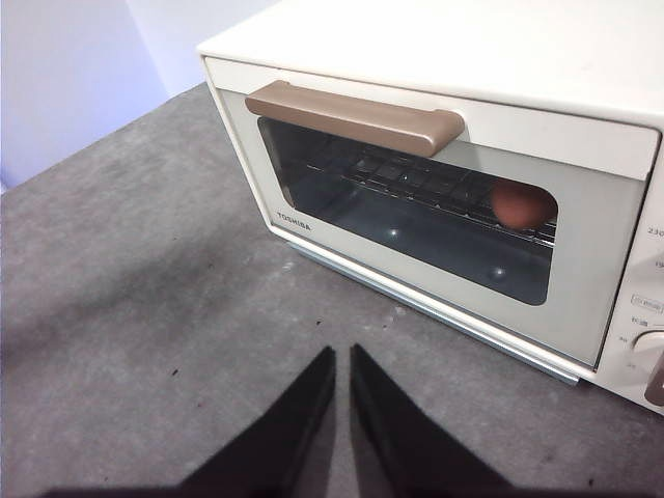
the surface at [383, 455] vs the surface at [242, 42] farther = the surface at [242, 42]
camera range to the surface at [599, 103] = 18.0 cm
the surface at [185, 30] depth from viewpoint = 81.8 cm
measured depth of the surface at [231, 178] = 58.3 cm
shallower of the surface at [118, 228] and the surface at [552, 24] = the surface at [552, 24]
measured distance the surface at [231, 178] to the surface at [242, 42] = 27.8 cm
